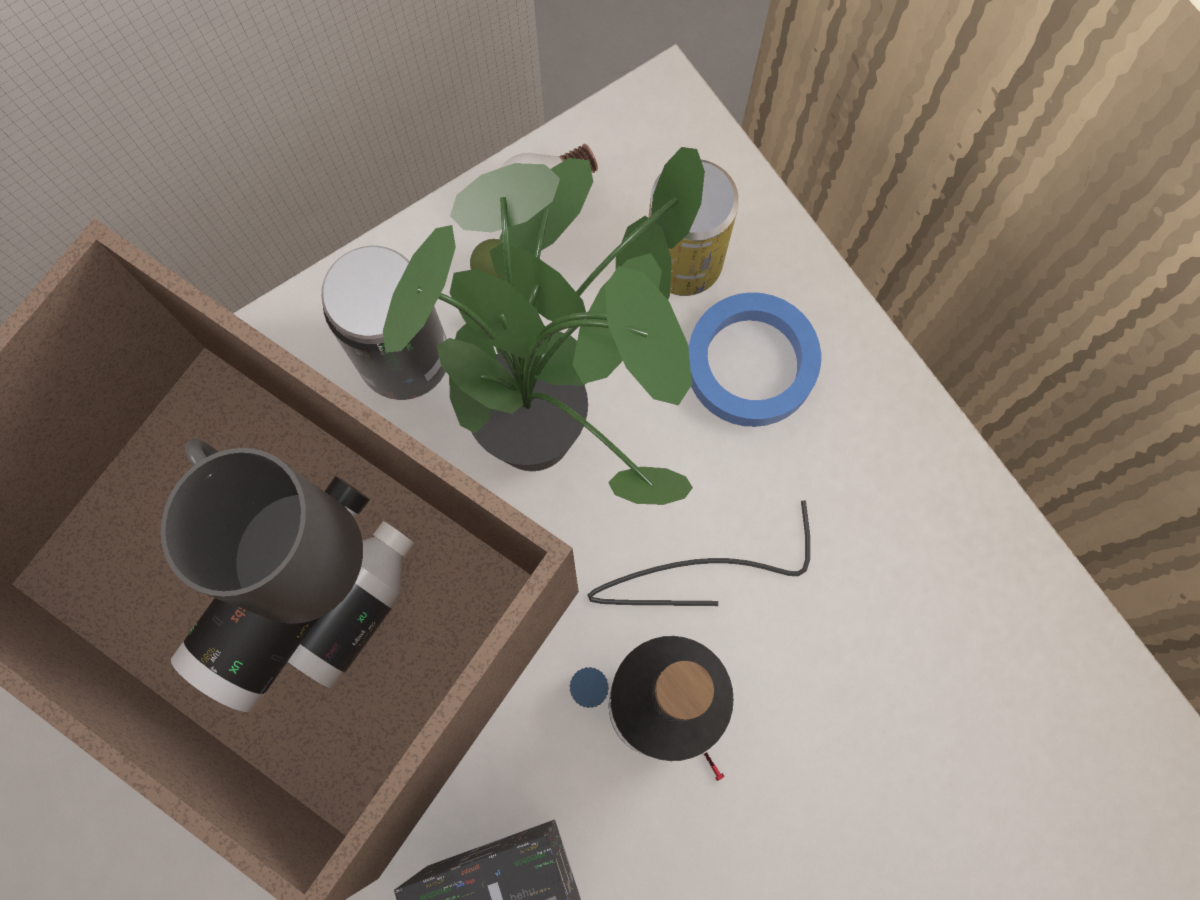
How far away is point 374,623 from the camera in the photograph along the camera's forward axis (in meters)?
0.884

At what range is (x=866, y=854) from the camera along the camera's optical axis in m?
0.886

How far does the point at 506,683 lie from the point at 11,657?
12.74 inches

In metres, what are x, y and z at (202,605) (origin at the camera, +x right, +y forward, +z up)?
(-0.311, 0.927, -0.122)

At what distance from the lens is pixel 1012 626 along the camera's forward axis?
92.6 cm

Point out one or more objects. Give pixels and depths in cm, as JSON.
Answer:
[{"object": "mug", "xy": [255, 532], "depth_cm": 81.1}]

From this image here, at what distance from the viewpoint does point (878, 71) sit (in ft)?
3.340

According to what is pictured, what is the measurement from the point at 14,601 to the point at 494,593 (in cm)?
35.5

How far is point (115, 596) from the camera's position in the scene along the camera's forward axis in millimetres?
929

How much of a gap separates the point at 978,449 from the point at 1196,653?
0.358 metres

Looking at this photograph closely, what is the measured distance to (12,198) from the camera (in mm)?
1130

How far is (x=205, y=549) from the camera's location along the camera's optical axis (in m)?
0.762

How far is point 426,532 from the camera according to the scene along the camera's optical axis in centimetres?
94.1

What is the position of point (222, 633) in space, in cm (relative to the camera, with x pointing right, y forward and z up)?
(-25.6, 80.3, -12.4)

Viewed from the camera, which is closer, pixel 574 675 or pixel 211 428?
pixel 574 675

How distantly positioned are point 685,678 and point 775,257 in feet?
1.588

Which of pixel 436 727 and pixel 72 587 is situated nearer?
pixel 436 727

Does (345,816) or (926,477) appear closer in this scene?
(345,816)
